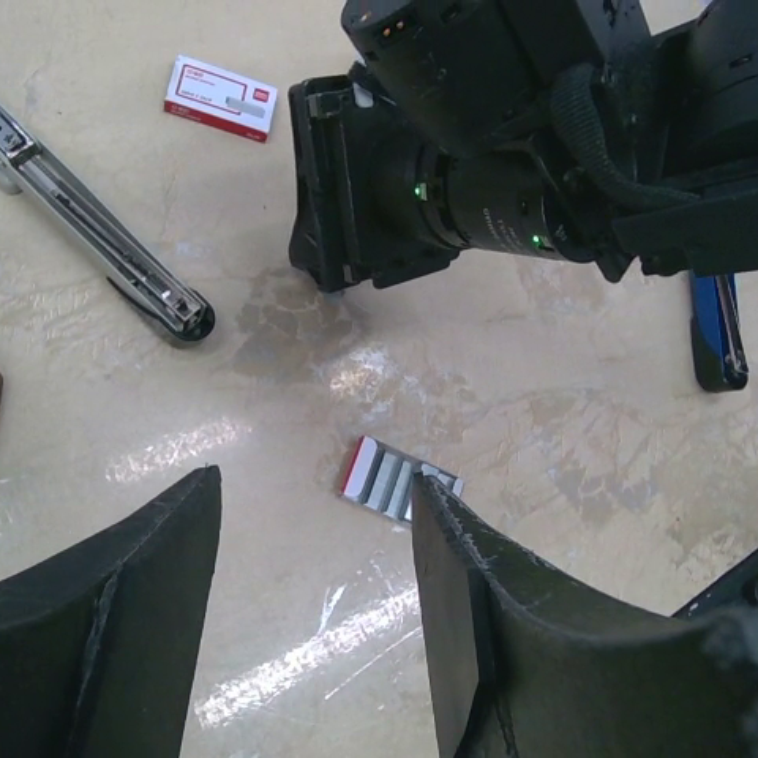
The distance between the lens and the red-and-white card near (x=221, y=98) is 40.0 centimetres.
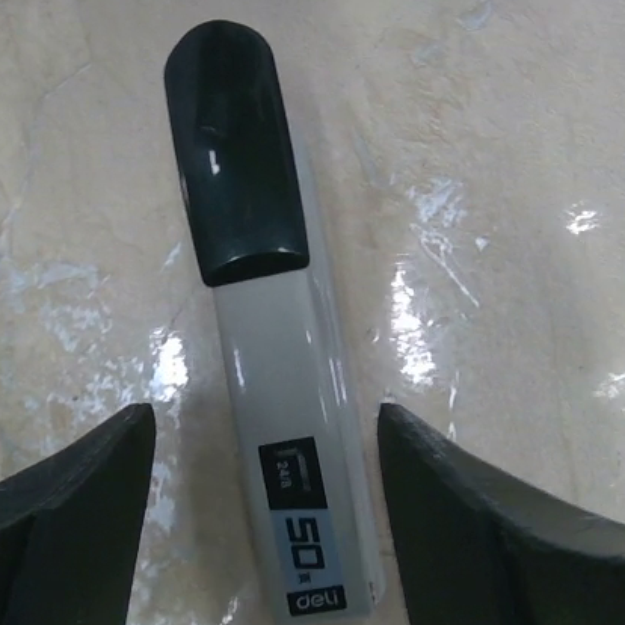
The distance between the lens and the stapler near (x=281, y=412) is 13.4 centimetres.
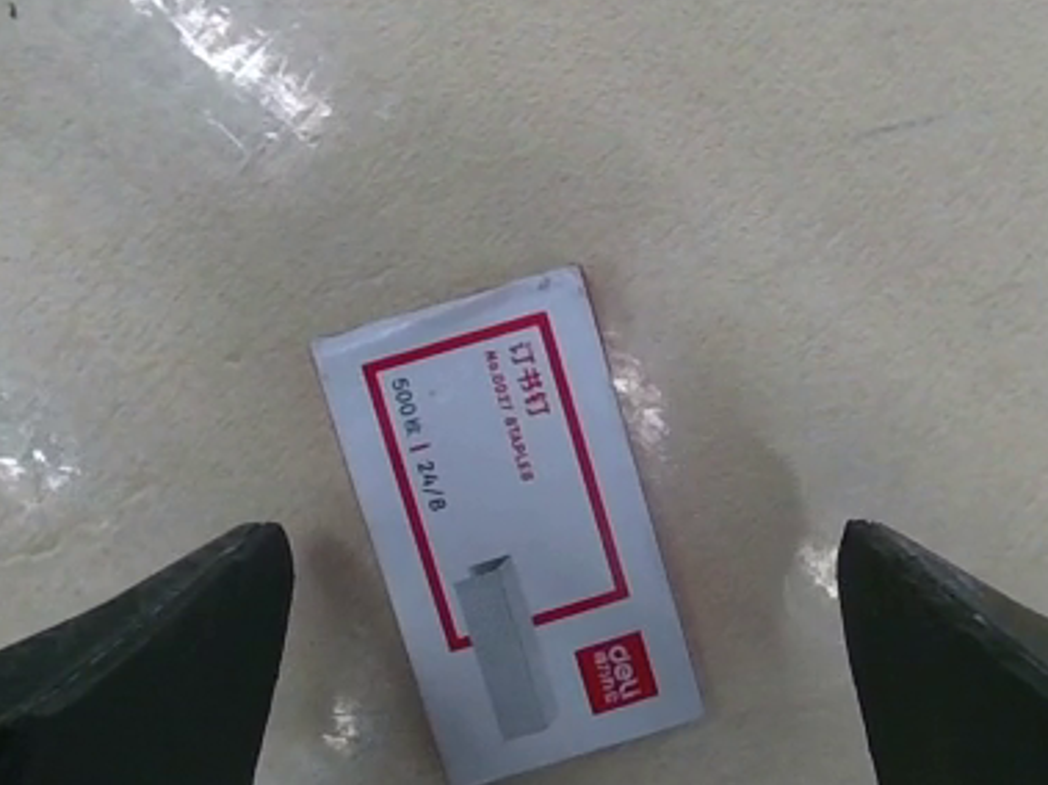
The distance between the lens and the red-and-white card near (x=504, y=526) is 15.3 centimetres.
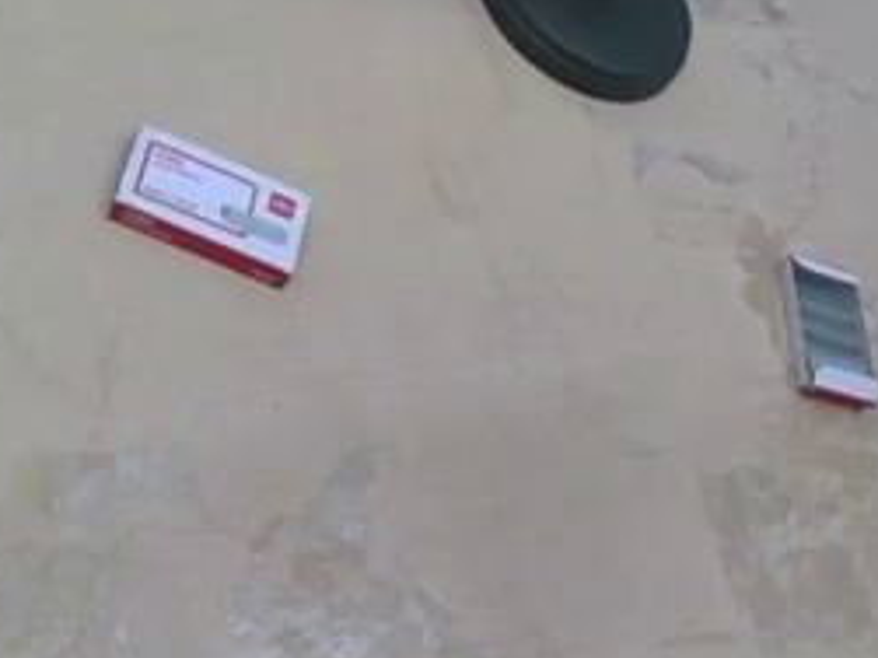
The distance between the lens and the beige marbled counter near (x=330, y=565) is 46.7 centimetres.
